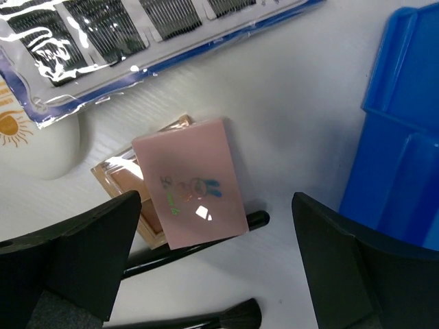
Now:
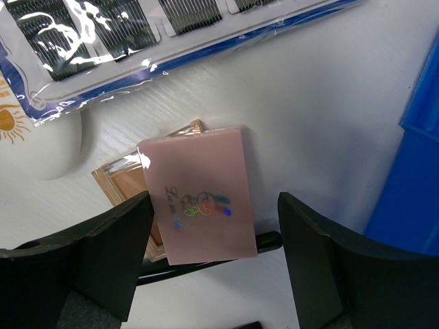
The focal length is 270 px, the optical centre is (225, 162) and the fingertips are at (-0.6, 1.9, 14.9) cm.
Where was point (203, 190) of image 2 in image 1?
[194, 176]
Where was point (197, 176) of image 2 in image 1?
[188, 164]
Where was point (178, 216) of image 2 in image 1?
[174, 203]
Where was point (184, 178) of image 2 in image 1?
[176, 167]
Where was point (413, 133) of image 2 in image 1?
[373, 115]
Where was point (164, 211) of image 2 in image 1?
[162, 199]
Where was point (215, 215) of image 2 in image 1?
[207, 198]
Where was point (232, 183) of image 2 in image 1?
[220, 167]
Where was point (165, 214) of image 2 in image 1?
[162, 202]
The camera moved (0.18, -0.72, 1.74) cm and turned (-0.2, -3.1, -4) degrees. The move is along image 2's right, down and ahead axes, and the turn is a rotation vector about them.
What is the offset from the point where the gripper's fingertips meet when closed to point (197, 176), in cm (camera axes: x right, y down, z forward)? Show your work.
Same point in image 1: (188, 164)
Lens distortion: small
Without the rotation = (188, 164) rotated by (0.2, 3.1, 4) degrees = (203, 161)
Parallax in y = 161 - 176 = -15 px
Pixels from centre = 161 - 162 = -1 px
Depth = (focal length × move down - pixels from centre × move ahead) / parallax = (270 × (-0.72) - (-1) × 1.74) / (-15) = (-194.4 - (-1.74)) / (-15) = -192.66 / (-15) = 12.8 cm
Right of the camera = (x - centre x) × depth / focal length = (197 - 225) × 12.8 / 270 = -1.3 cm
Down from the camera = (y - centre y) × depth / focal length = (176 - 162) × 12.8 / 270 = 0.7 cm
From the fingertips = (right, down, depth) - fingertips = (-1.3, 0.7, 12.8) - (-0.6, 1.9, 14.9) = (-0.7, -1.2, -2.1) cm
Would the fingertips close on that exact spot? no
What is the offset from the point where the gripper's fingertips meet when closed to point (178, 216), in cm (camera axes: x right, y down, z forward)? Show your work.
Same point in image 1: (174, 203)
Lens distortion: small
Without the rotation = (174, 203) rotated by (0.2, 3.1, 4) degrees = (186, 199)
Parallax in y = 199 - 216 = -17 px
Pixels from centre = 199 - 162 = 37 px
Depth = (focal length × move down - pixels from centre × move ahead) / parallax = (270 × (-0.72) - 37 × 1.74) / (-17) = (-194.4 - 64.38) / (-17) = -258.78 / (-17) = 15.2 cm
Right of the camera = (x - centre x) × depth / focal length = (178 - 225) × 15.2 / 270 = -2.6 cm
Down from the camera = (y - centre y) × depth / focal length = (216 - 162) × 15.2 / 270 = 3.0 cm
From the fingertips = (right, down, depth) - fingertips = (-2.6, 3.0, 15.2) - (-0.6, 1.9, 14.9) = (-2.0, 1.1, 0.3) cm
Would the fingertips close on that exact spot? maybe
